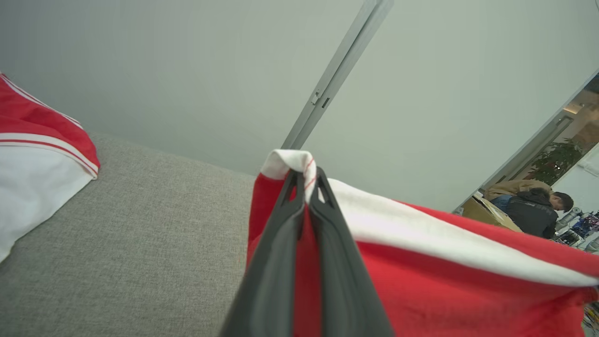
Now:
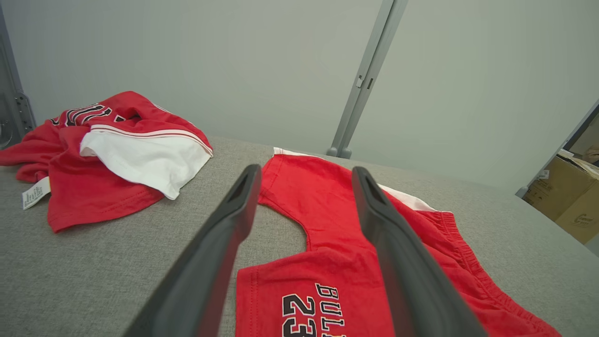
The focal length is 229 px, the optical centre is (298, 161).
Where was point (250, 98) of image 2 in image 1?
[184, 90]
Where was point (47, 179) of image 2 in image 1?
out of view
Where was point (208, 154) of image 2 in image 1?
[89, 175]
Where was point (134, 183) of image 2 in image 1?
out of view
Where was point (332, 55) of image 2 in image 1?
[290, 62]
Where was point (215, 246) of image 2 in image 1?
on the gripper
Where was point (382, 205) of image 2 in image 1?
on the gripper
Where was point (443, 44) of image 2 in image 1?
[401, 78]
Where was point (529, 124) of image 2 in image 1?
[457, 166]
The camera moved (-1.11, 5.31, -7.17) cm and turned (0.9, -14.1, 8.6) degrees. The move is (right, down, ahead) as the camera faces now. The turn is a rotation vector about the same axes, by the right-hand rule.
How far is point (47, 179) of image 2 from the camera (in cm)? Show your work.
Match in image 1: out of view, so can't triangulate
Depth by eye ≈ 21.1 cm
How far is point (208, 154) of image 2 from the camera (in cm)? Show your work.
Match in image 1: (89, 175)
Lens distortion: too large to triangulate
Depth by eye ≈ 32.9 cm
